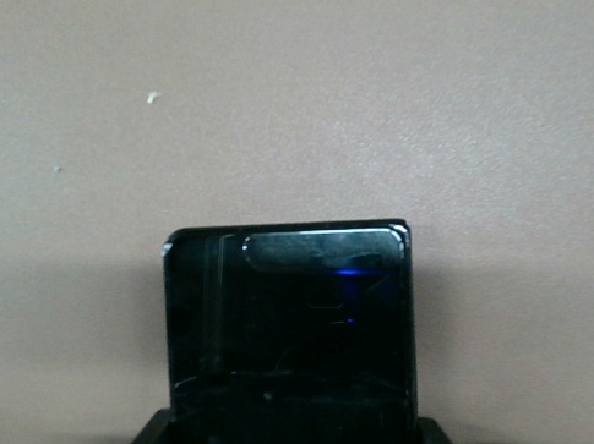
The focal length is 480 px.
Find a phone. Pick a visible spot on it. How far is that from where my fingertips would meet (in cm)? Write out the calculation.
Where the fingertips would meet: pixel (298, 429), depth ≈ 16.4 cm
Phone: pixel (290, 333), depth ≈ 13.0 cm
Forward = object depth - fingertip depth = 13.0 - 16.4 = -3.4 cm
Right of the fingertips ≈ 0.0 cm
Down from the fingertips ≈ -3.9 cm
Straight-line distance = √(forward² + right² + down²) = √((-3.4)² + 0.0² + (-3.9)²) = 5.2 cm
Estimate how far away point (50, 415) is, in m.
0.148
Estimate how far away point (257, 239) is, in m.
0.129
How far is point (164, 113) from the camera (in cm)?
14.2
